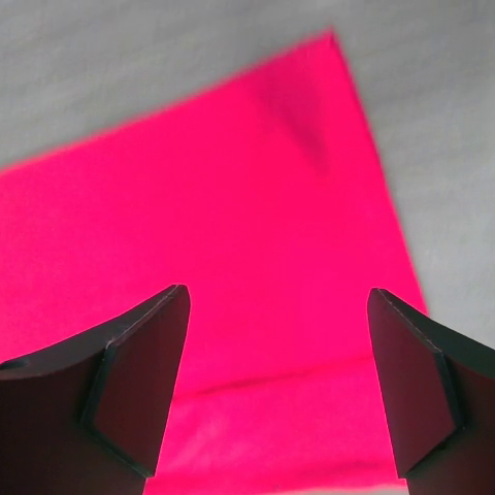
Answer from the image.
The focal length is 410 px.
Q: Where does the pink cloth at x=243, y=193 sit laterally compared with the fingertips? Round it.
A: Left 0.02 metres.
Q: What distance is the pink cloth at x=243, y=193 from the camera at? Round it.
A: 0.26 metres.
